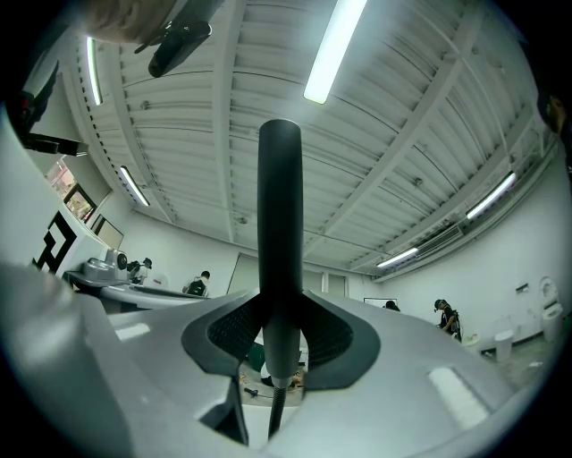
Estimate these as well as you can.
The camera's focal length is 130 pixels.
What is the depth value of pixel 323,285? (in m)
Approximately 3.63m
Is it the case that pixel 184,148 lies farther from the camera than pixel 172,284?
No
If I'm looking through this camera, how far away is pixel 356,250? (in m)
Approximately 3.24m
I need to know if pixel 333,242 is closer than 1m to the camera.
No
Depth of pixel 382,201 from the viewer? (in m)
Approximately 1.90m
